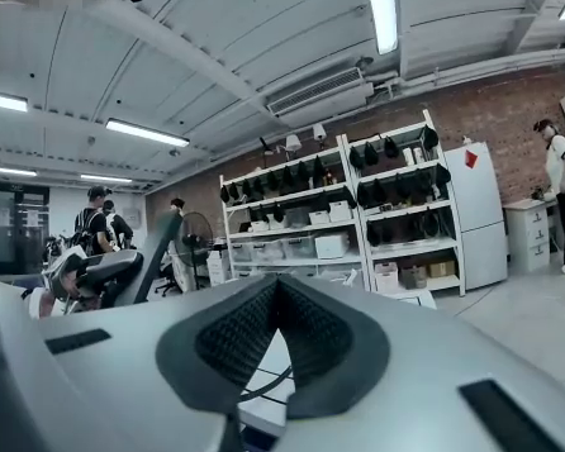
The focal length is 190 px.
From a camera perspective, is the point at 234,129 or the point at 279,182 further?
the point at 234,129

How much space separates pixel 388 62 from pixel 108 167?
637.2 cm

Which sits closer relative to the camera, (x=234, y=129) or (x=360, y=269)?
(x=360, y=269)

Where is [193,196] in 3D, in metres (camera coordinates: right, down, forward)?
(-2.323, -0.695, 4.665)

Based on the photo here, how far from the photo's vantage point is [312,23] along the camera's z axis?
1.192m

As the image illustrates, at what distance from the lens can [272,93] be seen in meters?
2.336

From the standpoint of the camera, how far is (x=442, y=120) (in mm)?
1959

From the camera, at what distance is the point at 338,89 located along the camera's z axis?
1983mm

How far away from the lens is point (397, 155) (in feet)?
5.829

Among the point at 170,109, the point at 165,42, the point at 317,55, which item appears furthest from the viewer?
the point at 170,109

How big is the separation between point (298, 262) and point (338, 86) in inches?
91.85

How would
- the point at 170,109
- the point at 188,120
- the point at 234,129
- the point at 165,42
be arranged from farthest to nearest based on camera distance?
the point at 234,129 → the point at 188,120 → the point at 170,109 → the point at 165,42

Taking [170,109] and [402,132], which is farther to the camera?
[170,109]

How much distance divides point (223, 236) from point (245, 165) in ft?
5.400

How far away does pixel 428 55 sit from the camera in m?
1.536

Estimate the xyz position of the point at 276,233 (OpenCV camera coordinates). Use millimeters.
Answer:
(-84, 115, 2864)

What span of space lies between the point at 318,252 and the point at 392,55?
272.5cm

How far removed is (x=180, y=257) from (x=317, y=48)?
11.841ft

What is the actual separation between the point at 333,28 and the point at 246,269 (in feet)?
11.323

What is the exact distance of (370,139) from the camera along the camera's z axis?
1911mm

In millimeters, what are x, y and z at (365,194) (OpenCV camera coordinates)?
(921, -327, 2011)

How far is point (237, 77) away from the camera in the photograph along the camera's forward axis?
1.881m

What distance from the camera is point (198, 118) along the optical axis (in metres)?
2.692
